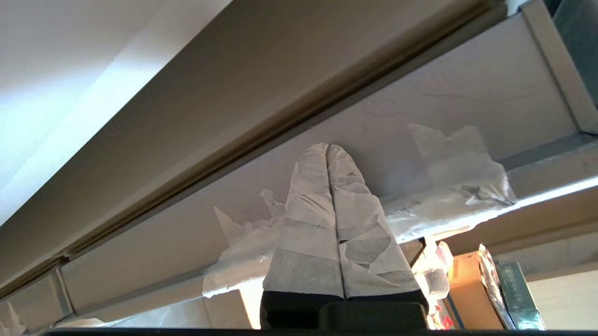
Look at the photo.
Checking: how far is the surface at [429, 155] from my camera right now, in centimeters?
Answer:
12.8 cm
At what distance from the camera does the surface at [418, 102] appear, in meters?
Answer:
0.123 m
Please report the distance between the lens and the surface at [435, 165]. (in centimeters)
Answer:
12.9 cm
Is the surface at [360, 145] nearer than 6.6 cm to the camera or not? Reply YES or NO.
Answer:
NO
